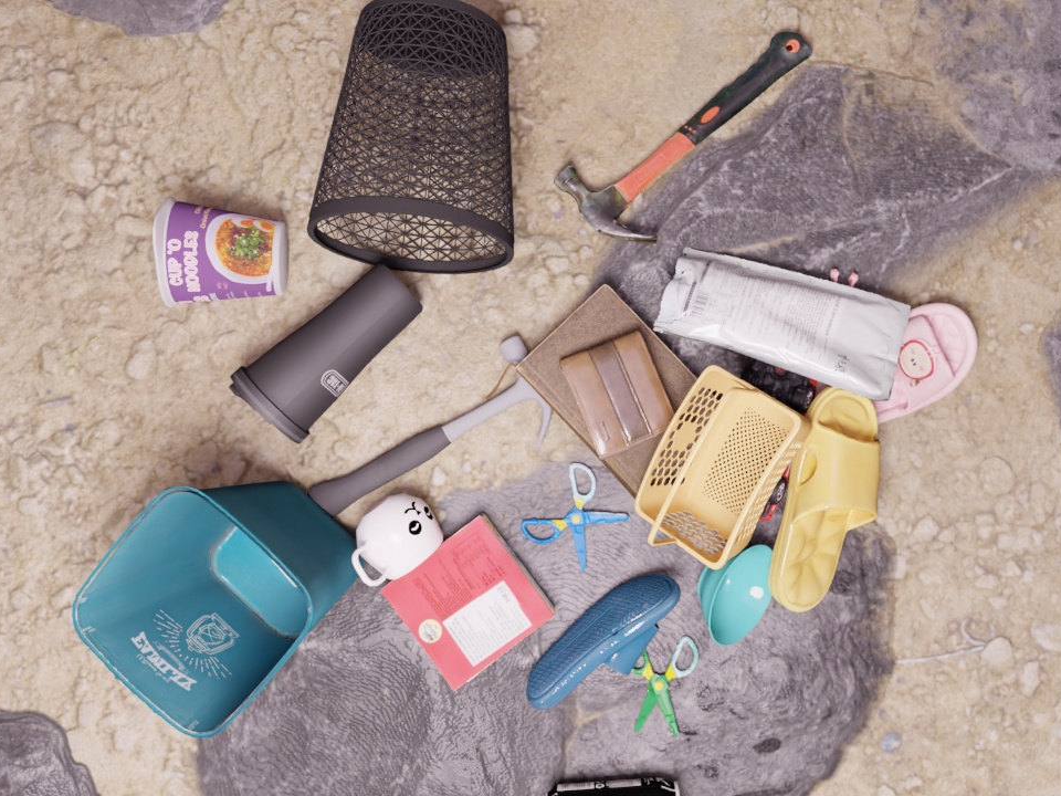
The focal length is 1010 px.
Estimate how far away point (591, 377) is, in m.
1.134
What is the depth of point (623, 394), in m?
1.111
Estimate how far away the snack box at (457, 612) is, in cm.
115.6
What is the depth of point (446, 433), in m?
1.155
